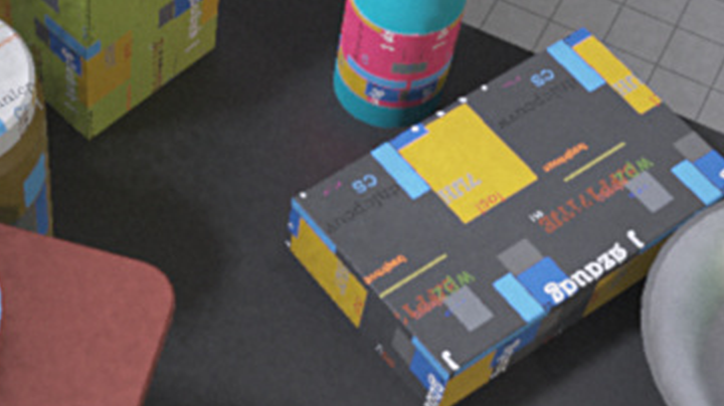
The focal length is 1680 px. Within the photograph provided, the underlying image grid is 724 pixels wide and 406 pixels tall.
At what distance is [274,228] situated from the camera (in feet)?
2.300

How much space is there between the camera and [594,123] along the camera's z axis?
705 millimetres

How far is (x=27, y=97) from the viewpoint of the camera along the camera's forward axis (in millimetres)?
568

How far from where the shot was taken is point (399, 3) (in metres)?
0.672
